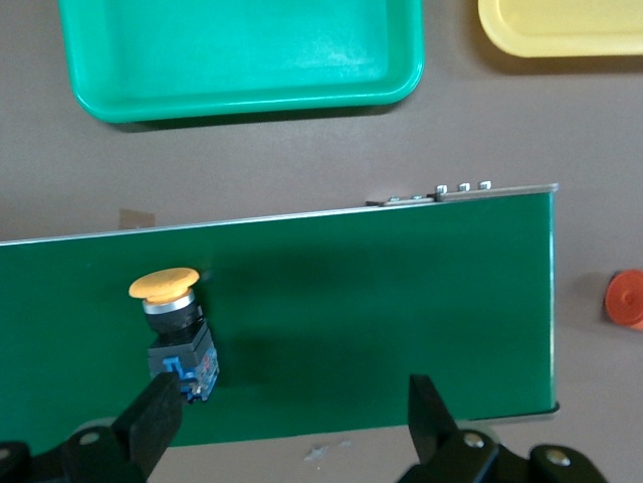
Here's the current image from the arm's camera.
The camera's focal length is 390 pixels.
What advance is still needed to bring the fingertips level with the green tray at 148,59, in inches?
6.1 in
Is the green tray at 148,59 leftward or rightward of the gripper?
Left
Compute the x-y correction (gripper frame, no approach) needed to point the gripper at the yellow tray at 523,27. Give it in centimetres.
Right: 16.4 cm, up: 20.7 cm
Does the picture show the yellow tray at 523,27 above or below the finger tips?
Above
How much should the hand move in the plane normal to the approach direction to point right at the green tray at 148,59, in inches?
Left: 4.8 in, up: 7.2 in
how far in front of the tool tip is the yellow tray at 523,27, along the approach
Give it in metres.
0.153 m
